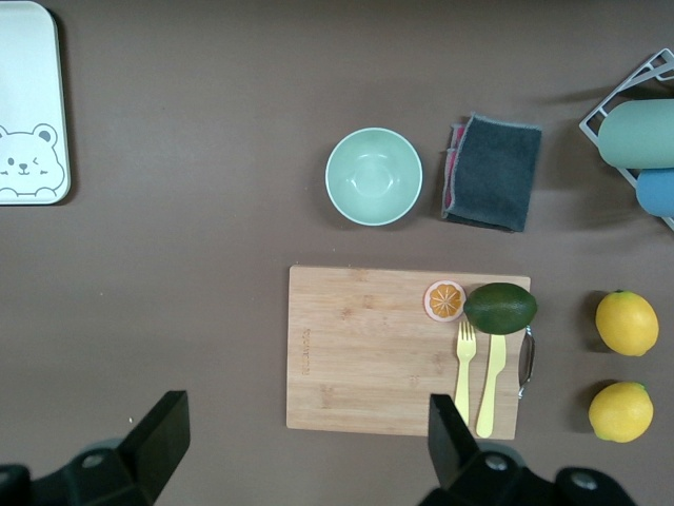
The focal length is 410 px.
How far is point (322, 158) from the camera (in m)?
0.560
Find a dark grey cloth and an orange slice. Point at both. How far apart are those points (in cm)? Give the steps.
Dark grey cloth: pixel (490, 178), depth ≈ 53.4 cm
Orange slice: pixel (445, 295), depth ≈ 55.5 cm
Difference across the image ≈ 16.5 cm
Depth difference = 55.5 - 53.4 = 2.1 cm
Distance = sqrt(difference across the image^2 + depth difference^2) = sqrt(16.5^2 + 2.1^2) = 16.6 cm
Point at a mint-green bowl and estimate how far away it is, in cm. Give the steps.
Pixel: (373, 173)
Edges: (373, 128), (373, 225)
Apparent span = 225 - 128 = 97 px
True span ≈ 12.3 cm
Depth = focal length * true span / apparent span = 410 * 12.3 / 97 = 52.0 cm
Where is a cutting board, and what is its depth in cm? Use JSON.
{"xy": [369, 355], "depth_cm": 57.4}
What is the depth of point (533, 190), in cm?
55.3
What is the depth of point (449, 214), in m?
0.556
